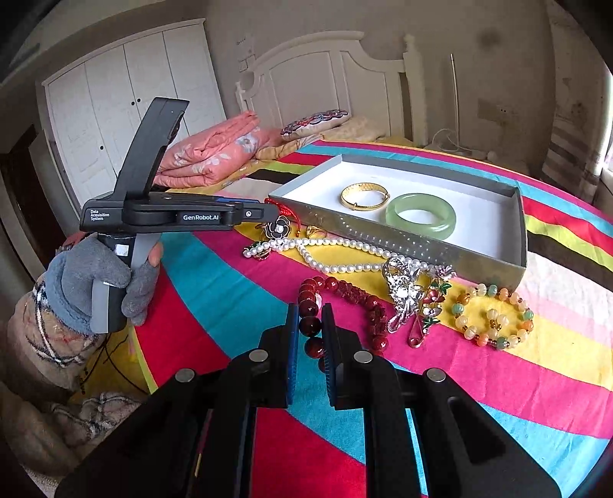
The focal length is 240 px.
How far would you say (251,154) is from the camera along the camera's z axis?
3.987 feet

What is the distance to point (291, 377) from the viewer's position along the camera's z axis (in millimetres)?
75

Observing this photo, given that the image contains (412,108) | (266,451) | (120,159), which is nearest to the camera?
(266,451)

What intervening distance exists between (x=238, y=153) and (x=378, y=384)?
1268 mm

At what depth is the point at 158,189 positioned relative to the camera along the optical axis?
1232mm

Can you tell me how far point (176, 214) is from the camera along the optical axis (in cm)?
14.5

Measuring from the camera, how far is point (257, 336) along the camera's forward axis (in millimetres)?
172

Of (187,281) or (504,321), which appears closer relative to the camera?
(504,321)

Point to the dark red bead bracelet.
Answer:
(310, 325)

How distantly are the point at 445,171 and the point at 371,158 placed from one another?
12.3 centimetres

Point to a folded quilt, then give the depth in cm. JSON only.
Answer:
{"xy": [213, 149], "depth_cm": 103.3}

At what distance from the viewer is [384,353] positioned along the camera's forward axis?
0.463 ft

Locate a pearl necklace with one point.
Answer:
(345,243)

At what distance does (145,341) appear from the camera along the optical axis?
7.18 inches

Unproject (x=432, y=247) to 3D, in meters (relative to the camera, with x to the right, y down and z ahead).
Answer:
(0.101, -0.005, 0.174)

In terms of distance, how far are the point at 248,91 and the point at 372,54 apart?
1.14 m

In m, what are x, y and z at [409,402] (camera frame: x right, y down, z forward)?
(0.034, 0.050, 0.062)

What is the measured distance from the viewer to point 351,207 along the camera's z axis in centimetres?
27.9

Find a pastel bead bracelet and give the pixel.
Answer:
(494, 318)

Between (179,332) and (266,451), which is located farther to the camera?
(179,332)

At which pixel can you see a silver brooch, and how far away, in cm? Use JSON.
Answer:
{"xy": [402, 287], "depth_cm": 16.4}

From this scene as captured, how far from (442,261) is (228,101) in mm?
2446
